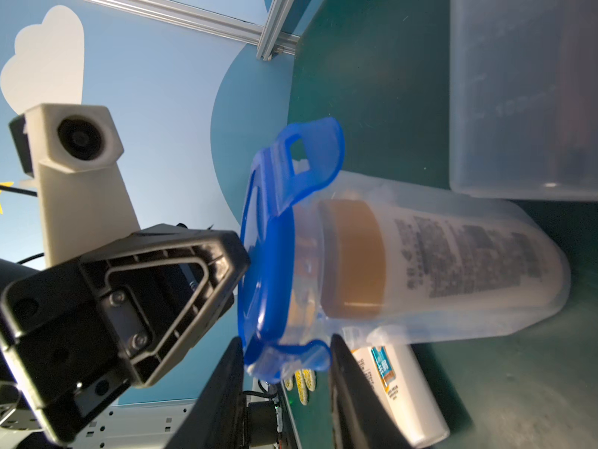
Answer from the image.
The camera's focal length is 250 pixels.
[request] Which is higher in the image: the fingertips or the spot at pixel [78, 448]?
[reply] The fingertips are higher in the image.
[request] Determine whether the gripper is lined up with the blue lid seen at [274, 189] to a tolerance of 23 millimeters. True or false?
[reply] False
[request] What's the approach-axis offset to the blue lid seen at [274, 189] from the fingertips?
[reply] Around 1.5 centimeters to go.
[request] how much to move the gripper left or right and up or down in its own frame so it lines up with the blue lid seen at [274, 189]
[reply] Go 0.3 centimeters to the left and 5.6 centimeters up.
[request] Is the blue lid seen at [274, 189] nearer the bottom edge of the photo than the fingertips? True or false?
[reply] False.
